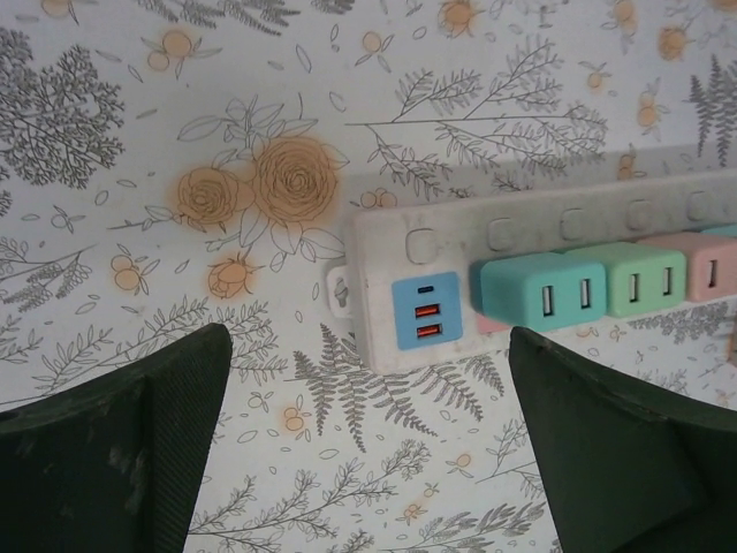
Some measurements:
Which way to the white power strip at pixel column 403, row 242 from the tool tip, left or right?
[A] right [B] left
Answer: A
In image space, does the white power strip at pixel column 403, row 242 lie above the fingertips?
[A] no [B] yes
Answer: B
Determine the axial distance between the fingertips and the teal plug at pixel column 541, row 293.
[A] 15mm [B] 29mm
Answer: B
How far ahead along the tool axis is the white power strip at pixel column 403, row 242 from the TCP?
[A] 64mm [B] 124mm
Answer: A
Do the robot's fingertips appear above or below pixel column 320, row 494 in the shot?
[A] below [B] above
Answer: B
